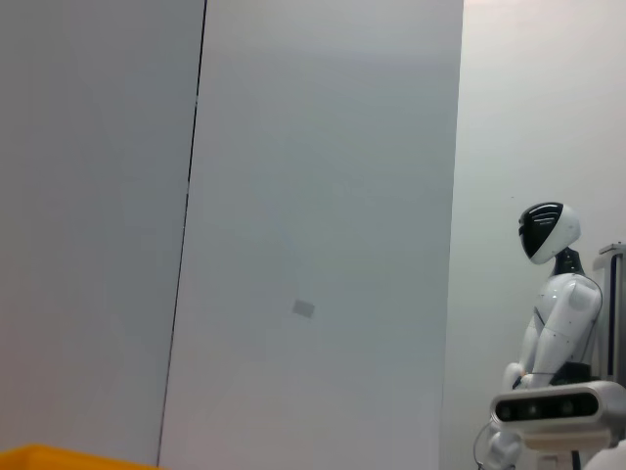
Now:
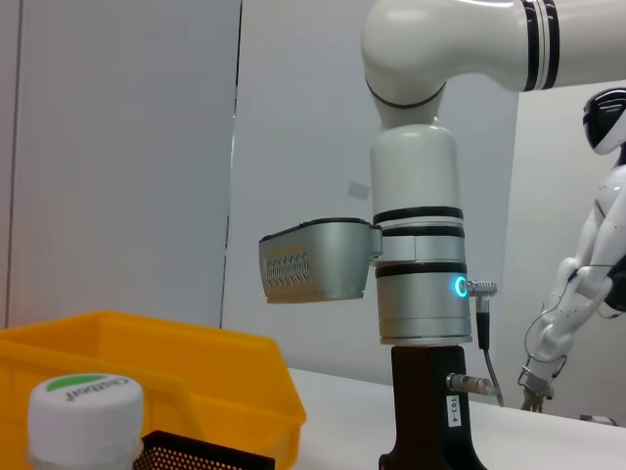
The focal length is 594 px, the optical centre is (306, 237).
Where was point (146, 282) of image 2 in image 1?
[80, 407]
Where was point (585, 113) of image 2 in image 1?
[520, 225]
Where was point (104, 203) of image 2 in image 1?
[41, 327]
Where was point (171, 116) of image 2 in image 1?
[118, 236]
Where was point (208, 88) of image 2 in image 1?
[157, 208]
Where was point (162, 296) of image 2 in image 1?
[97, 420]
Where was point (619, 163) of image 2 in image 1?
[555, 272]
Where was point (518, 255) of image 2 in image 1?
[466, 358]
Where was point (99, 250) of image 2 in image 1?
[32, 376]
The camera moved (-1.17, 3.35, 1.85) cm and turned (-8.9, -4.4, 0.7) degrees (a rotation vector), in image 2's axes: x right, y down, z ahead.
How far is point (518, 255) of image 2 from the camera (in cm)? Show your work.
Same point in image 1: (466, 358)
Lens distortion: small
With the camera's turn undone = (466, 358) rotated by (8.9, 4.4, -0.7) degrees = (513, 264)
Shift in y = 264 - 255 = 9 px, too small to triangulate
Depth ~ 245.6 cm
